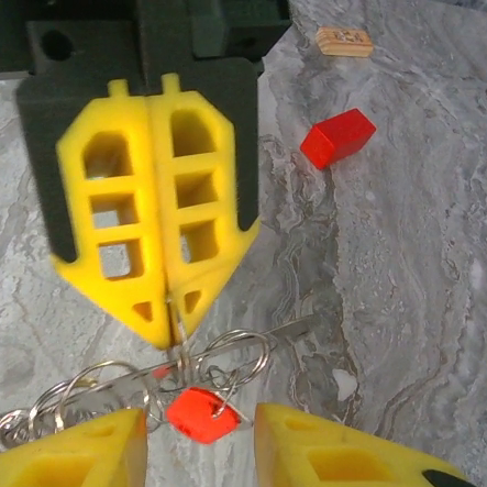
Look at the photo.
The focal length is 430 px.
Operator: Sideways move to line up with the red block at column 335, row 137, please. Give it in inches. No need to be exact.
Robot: right: 5 in
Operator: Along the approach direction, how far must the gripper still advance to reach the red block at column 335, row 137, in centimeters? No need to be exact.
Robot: 31 cm
